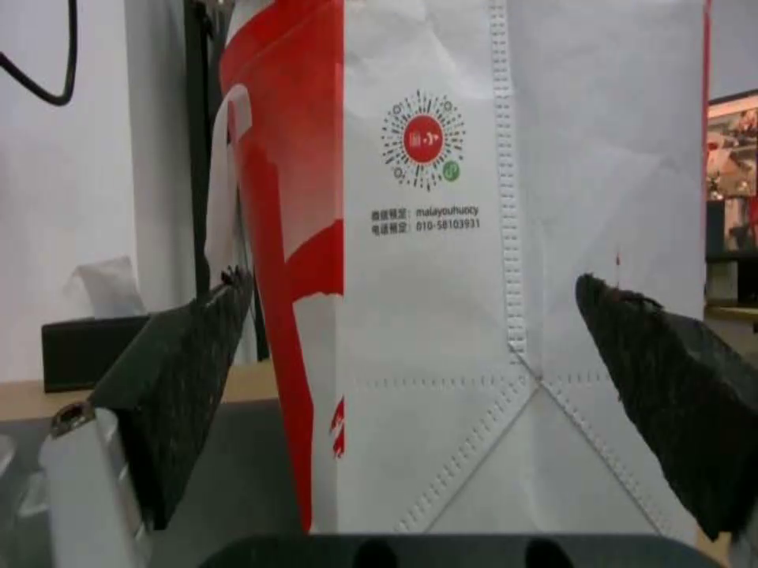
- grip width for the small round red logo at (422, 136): 22 mm
